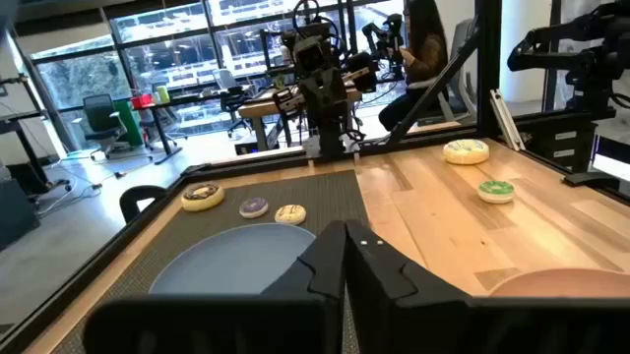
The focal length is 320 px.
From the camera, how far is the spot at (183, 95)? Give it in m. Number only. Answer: 4.53
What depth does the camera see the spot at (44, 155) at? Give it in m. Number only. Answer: 4.45
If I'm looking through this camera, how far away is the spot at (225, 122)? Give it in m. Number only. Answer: 4.57
